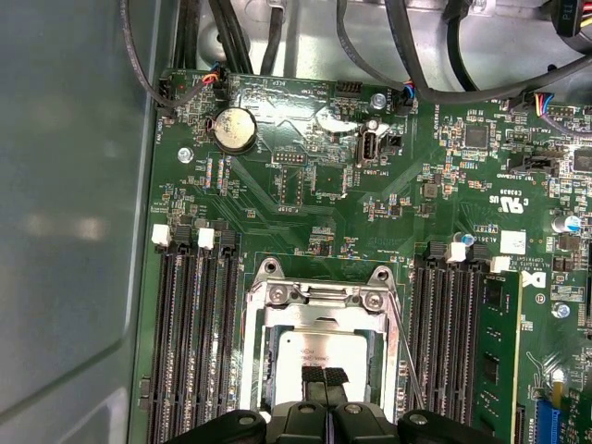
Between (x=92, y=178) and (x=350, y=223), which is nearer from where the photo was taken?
(x=92, y=178)

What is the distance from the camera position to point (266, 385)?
17.6 centimetres

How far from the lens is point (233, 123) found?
17.7 cm

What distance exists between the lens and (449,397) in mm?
178

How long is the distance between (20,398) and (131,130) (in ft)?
0.360

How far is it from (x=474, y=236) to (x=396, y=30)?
10.6cm

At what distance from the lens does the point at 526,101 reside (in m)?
0.177

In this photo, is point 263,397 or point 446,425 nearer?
point 446,425

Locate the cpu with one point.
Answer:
(310,347)

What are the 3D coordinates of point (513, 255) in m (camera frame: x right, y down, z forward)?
(0.112, 0.014, 0.185)

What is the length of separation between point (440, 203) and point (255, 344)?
0.116 meters

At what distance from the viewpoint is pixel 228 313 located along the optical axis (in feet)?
0.582

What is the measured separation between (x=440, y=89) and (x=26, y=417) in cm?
22.6

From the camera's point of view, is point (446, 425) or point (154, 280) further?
point (154, 280)

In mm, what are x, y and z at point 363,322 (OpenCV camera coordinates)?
(33, 45, 174)

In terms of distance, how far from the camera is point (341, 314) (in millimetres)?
174

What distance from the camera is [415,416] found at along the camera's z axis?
0.100 meters

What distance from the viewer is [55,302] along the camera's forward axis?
0.116 m
